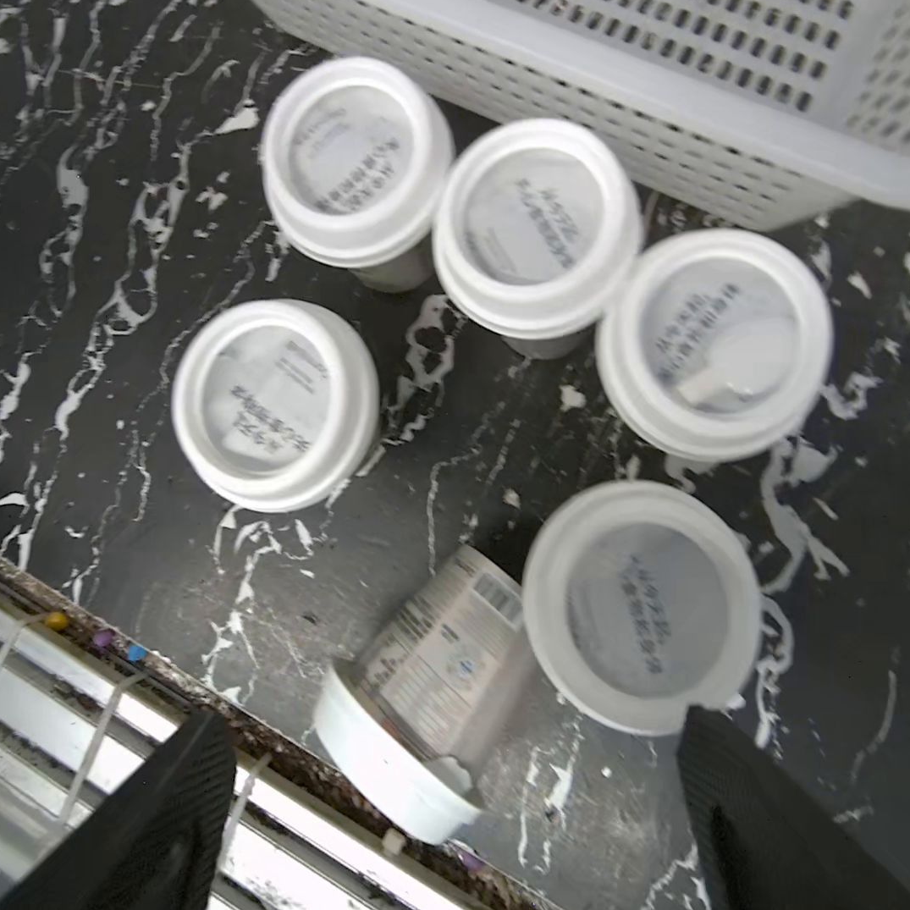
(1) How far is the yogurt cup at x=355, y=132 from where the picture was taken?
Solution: 0.217 m.
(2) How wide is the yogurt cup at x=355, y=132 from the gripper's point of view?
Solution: 0.067 m.
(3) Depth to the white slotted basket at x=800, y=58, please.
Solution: 0.269 m.
